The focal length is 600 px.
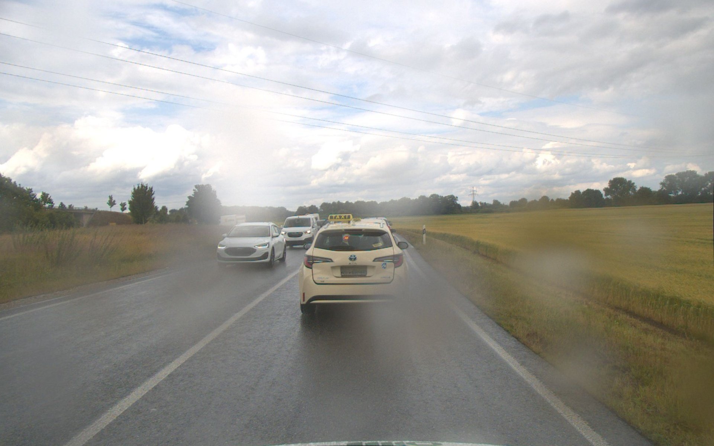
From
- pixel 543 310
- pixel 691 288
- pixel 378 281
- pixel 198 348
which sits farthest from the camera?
pixel 691 288

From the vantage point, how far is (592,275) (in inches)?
651

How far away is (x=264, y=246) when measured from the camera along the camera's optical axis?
65.3 feet

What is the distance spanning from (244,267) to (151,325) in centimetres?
1110

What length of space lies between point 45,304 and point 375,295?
6554mm

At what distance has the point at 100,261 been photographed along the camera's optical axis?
2136 cm

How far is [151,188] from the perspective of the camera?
7538 cm

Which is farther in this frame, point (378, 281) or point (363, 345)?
point (378, 281)

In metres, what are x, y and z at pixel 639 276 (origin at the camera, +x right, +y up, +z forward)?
(7.13, -1.41, 15.48)

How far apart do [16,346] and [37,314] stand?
8.67 ft

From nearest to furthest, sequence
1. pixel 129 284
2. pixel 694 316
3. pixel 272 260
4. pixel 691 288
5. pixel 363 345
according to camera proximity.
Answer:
pixel 363 345, pixel 694 316, pixel 691 288, pixel 129 284, pixel 272 260

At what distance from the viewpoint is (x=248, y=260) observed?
1973cm

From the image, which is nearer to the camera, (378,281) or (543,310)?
(378,281)

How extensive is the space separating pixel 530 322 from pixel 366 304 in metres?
2.42

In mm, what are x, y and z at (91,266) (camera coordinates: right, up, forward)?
(-8245, -1356, 18232)

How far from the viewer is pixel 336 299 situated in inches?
348

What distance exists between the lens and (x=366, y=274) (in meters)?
8.77

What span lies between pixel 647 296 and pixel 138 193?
7072 cm

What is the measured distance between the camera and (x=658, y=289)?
12859 mm

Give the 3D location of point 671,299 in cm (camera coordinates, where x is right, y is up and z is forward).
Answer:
(617, -152, 1201)

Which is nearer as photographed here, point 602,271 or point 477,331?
point 477,331

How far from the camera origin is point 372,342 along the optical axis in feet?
24.5

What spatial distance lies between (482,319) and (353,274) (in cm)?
212
